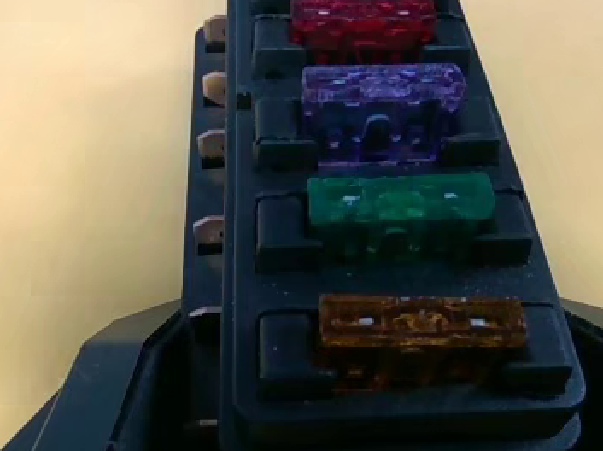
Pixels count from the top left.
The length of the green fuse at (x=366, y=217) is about twenty-one millimetres.
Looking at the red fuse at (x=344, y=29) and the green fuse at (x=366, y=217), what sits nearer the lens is the green fuse.
